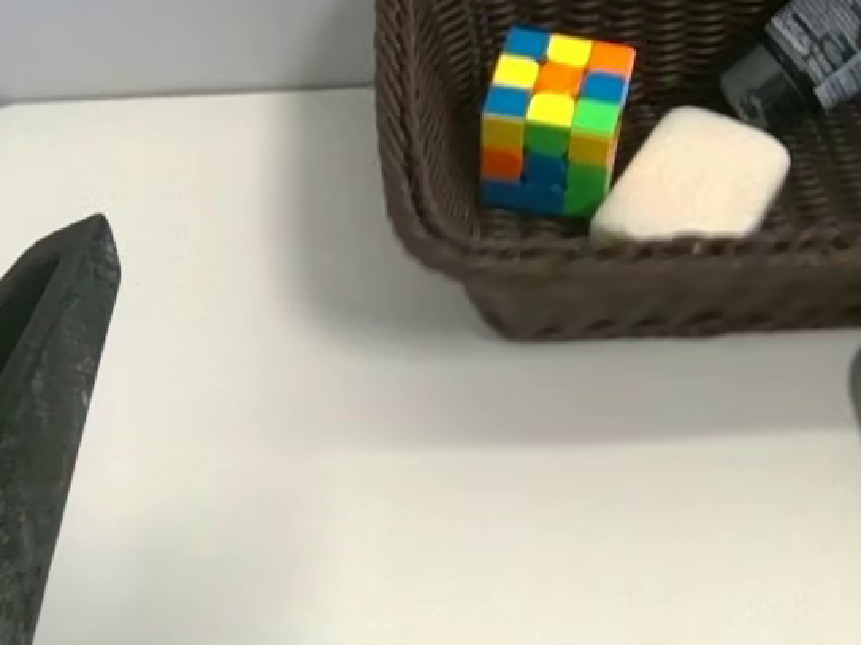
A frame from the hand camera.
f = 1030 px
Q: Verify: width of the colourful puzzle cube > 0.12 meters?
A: no
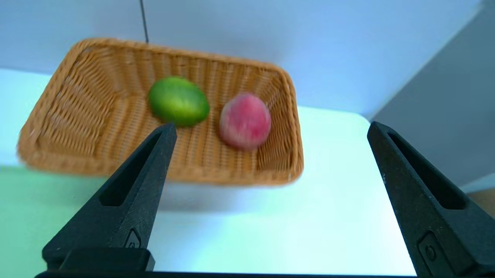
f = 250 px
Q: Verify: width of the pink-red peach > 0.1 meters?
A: no
